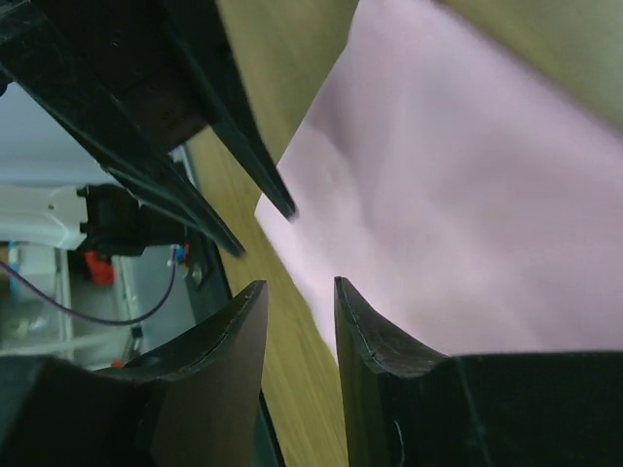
does the spot at (161, 311) exceed 50 centimeters in distance from the camera Answer: yes
does the spot at (342, 159) exceed 70 centimeters in distance from the camera Answer: no
does the spot at (244, 140) exceed 40 centimeters in distance from the camera Answer: no
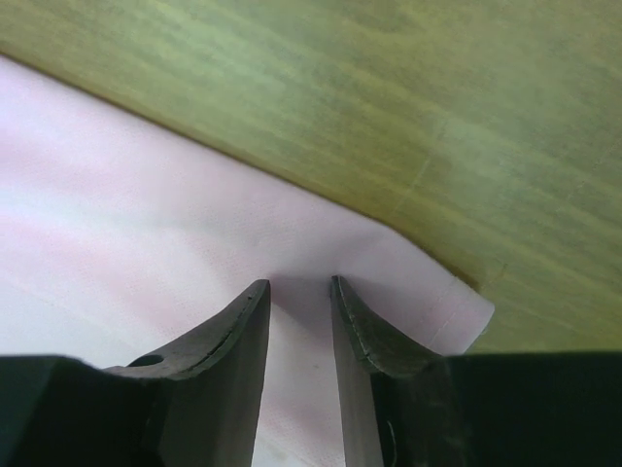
does the spot at (41, 147) exceed 6.8 centimeters in distance from the camera Answer: yes
does the spot at (490, 197) exceed 9 centimeters in distance from the camera Answer: yes
does the spot at (581, 42) exceed 5.8 centimeters in distance from the camera Answer: yes
